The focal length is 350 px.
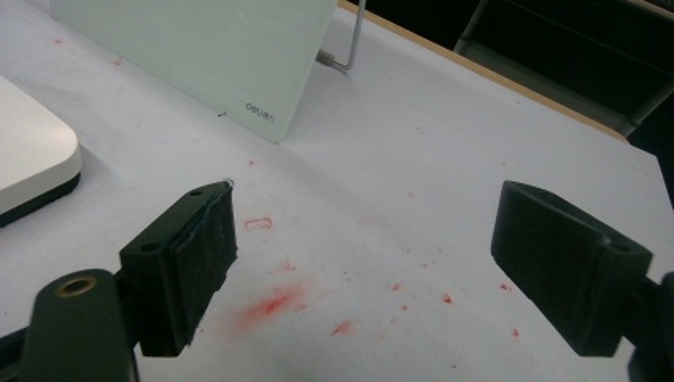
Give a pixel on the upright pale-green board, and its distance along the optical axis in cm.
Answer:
(202, 48), 22.5 cm

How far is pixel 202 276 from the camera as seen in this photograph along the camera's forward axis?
0.252 ft

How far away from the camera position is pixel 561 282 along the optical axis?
0.244 ft

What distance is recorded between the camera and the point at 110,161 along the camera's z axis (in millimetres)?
182

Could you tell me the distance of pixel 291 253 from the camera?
0.567 feet

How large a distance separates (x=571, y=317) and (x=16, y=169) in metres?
0.194

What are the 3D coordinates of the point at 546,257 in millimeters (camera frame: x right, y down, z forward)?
(48, 15, 78)

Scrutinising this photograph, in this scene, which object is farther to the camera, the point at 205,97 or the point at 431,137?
the point at 431,137

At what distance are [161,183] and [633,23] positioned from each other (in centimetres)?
165.9

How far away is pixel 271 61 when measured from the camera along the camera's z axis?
0.212 metres

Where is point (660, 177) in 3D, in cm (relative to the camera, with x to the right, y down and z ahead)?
(33.9, -1.4, 35.9)

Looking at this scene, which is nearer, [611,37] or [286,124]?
[286,124]

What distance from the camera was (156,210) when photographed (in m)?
0.169

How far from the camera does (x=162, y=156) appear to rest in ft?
0.639

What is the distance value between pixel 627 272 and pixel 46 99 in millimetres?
272

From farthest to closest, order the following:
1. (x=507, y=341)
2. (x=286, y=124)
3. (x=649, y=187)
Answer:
(x=649, y=187), (x=286, y=124), (x=507, y=341)

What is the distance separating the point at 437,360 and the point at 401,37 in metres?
0.385

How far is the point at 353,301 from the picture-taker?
164 mm
